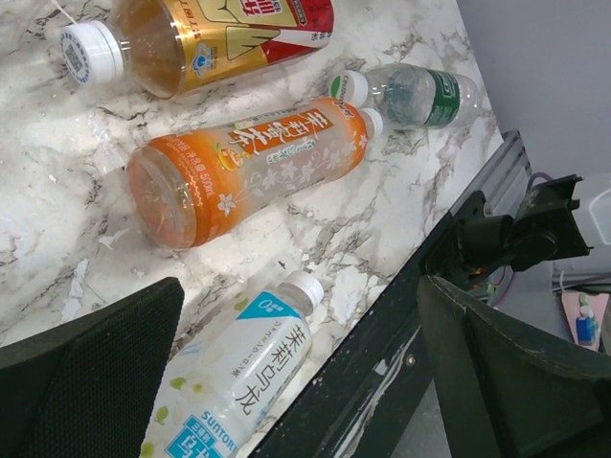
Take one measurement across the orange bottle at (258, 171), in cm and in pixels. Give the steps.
True size ≈ 17.0 cm
Opposite edges: (135, 202), (366, 144)
Size in the image = √((366 − 135)² + (202 − 144)²) = 238 px
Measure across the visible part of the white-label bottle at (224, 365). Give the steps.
True size ≈ 5.9 cm
Opposite edges: (191, 341), (274, 400)
Size in the image = √((274 − 191)² + (400 − 341)²) = 102 px
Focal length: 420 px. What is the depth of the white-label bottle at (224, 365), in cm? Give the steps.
Depth = focal length × true size ÷ size in the image = 420 × 5.9 ÷ 102 = 24.3 cm
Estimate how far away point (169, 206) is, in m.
0.220
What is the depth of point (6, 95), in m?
0.214
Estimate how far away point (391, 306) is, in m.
0.423
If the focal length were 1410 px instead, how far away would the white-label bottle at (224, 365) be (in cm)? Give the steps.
Depth = focal length × true size ÷ size in the image = 1410 × 5.9 ÷ 102 = 81.6 cm
